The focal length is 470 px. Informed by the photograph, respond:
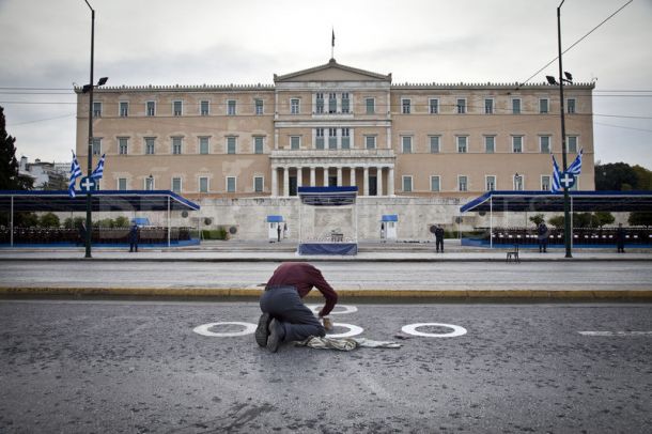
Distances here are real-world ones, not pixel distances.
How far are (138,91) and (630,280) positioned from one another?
5786 centimetres

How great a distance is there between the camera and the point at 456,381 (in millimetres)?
3783

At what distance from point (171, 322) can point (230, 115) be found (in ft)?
175

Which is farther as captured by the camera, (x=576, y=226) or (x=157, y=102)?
(x=157, y=102)

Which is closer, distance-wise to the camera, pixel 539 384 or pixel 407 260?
pixel 539 384

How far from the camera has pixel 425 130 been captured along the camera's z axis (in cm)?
5656

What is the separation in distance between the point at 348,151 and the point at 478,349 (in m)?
48.2

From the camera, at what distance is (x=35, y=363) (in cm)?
425

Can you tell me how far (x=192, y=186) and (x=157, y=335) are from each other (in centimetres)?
5310

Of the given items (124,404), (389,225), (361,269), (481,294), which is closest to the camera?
(124,404)

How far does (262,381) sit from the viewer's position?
3795mm

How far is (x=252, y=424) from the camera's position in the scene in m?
2.98

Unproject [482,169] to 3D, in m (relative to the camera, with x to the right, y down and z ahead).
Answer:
(18.89, -5.74, 56.31)

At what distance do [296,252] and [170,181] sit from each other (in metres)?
38.9

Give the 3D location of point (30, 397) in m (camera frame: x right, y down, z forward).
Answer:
(-2.18, 1.33, 3.45)

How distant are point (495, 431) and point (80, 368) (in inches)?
136

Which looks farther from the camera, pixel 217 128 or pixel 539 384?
pixel 217 128

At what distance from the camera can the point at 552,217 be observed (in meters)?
41.7

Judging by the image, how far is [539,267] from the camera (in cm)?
1488

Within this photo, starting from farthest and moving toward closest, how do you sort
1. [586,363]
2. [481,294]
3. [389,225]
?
[389,225] > [481,294] > [586,363]

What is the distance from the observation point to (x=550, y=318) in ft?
20.8

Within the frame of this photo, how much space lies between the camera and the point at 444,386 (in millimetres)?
3660

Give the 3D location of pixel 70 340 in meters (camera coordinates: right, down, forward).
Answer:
(-2.82, 1.36, 5.14)
